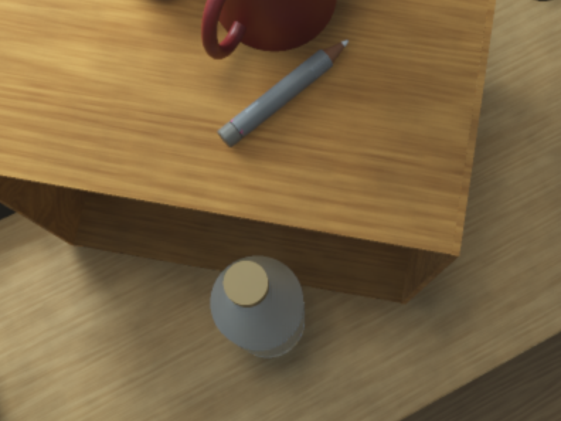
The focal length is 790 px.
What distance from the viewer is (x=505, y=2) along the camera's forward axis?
895mm

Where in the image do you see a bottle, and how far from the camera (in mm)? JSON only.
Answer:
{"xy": [259, 312], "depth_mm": 583}

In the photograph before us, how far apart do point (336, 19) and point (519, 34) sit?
1.305ft

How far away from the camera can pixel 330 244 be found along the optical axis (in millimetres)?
834

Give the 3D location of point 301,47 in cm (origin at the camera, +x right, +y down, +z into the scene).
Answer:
(1.5, -11.6, 56.3)

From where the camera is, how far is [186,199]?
0.542 meters

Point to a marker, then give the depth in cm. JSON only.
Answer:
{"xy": [279, 94], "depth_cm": 54.1}

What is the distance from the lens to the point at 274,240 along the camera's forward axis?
2.748 ft

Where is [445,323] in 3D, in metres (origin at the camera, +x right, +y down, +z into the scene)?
(0.174, 0.119, 0.816)

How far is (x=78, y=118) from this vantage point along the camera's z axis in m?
0.557

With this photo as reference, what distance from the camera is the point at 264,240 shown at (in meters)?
0.838

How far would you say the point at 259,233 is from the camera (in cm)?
84.0

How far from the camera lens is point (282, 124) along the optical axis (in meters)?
0.551
